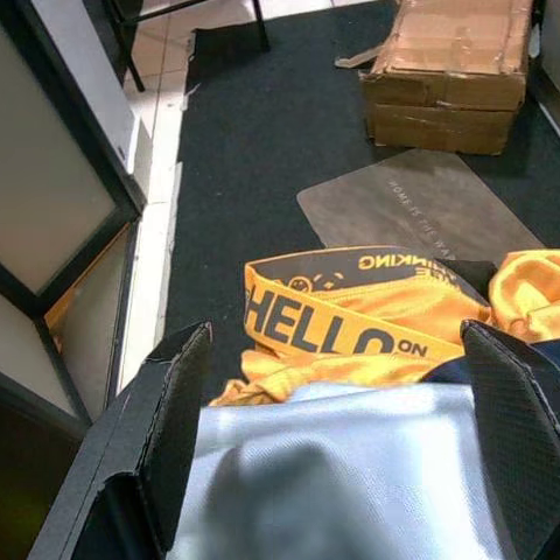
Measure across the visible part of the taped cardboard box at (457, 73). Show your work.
True size ~ 26.5 cm
Edge pixels: (373, 67), (525, 78)
Size in pixels = sqrt((525 - 373)**2 + (78 - 67)**2) = 152 px
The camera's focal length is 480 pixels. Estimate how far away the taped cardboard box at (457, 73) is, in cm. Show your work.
Distance = focal length * true size / size in pixels = 480 * 26.5 / 152 = 83.7 cm
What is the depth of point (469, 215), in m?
0.874
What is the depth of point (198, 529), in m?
0.105
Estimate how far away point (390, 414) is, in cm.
11.0
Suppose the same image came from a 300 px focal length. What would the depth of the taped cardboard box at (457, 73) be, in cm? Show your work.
Distance = focal length * true size / size in pixels = 300 * 26.5 / 152 = 52.3 cm
